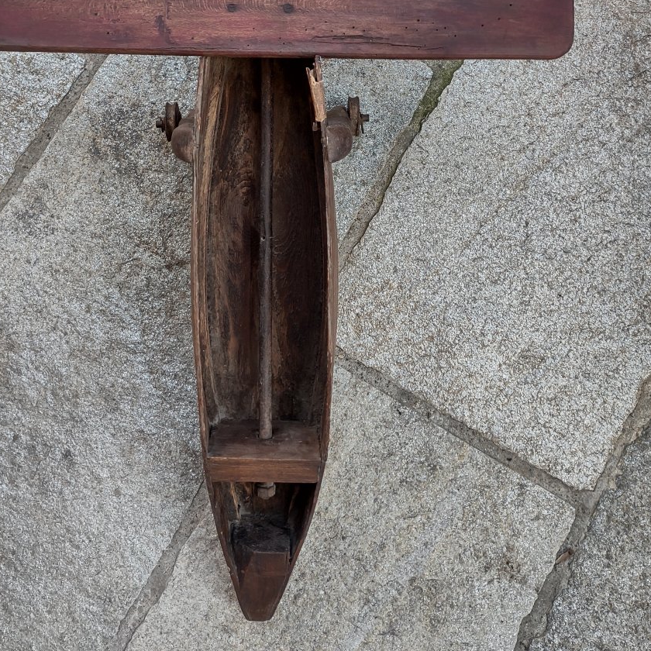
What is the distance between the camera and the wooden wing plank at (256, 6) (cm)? 83.2 centimetres, roughly.
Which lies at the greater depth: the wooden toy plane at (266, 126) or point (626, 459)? Point (626, 459), it's more distant.
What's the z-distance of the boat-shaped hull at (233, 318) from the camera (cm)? Its depth is about 95.4 centimetres.
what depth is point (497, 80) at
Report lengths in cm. About 108.5 centimetres.
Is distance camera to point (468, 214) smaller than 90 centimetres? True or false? False
